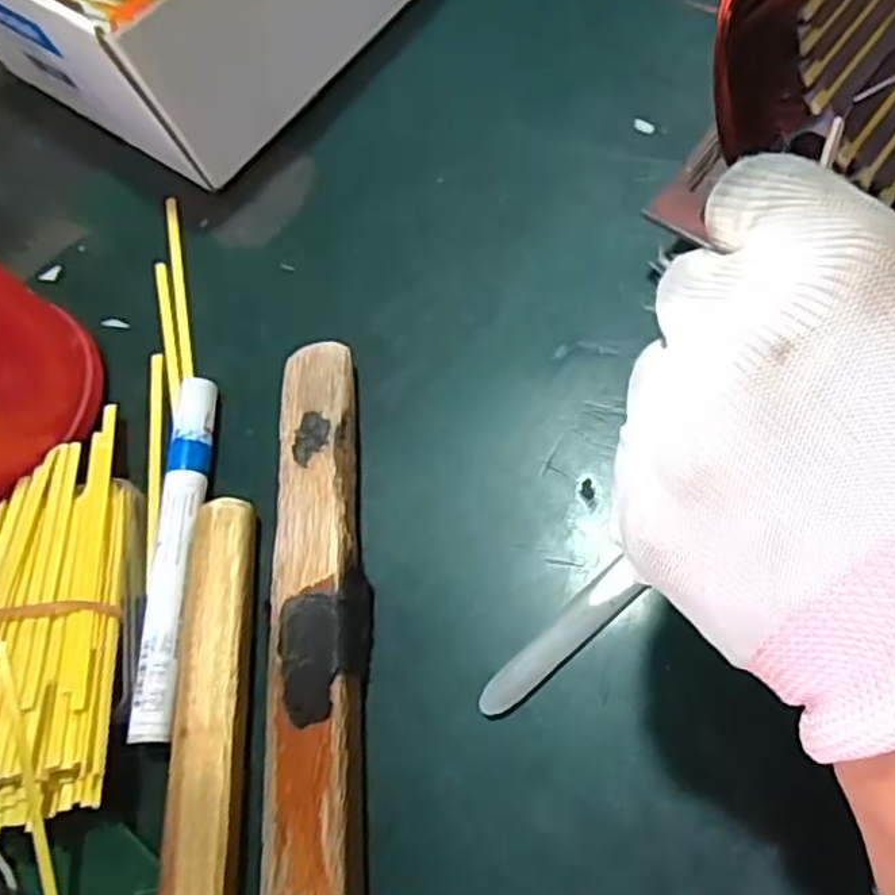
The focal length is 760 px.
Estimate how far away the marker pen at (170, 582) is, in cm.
29.2
